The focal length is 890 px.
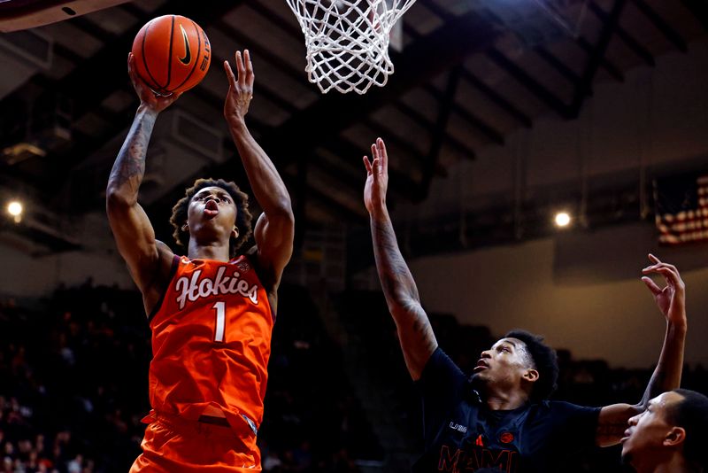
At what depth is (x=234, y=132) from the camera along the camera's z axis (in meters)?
3.21

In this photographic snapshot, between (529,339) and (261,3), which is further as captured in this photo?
(261,3)

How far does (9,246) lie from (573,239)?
8.99 m

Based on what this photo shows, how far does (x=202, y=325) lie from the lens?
2998mm

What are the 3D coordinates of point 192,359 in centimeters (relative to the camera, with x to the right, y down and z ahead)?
(-54, 41, 295)

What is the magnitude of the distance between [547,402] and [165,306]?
138 cm

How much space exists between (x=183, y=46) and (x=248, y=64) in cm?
25

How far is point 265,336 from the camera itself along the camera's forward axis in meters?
3.11

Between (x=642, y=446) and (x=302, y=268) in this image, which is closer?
(x=642, y=446)

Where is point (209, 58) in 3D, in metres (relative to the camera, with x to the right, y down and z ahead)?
(-0.57, -0.70, 3.51)

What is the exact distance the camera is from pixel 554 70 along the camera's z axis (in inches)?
559

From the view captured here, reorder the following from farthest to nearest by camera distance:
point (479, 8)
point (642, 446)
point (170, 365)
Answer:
point (479, 8) > point (170, 365) > point (642, 446)

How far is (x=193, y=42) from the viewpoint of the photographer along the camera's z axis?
3344mm

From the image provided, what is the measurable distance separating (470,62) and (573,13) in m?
1.98

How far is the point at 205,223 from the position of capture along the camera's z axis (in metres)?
3.34

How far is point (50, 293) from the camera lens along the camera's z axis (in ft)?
46.7

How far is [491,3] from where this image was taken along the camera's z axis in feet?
30.8

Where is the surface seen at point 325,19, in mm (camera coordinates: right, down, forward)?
(-142, -1066, 4363)

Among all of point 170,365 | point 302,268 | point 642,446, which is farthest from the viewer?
point 302,268

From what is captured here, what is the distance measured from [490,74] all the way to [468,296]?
13.0ft

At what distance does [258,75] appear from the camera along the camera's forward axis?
13.5 meters

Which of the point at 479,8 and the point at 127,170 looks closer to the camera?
the point at 127,170

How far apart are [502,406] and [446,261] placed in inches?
515
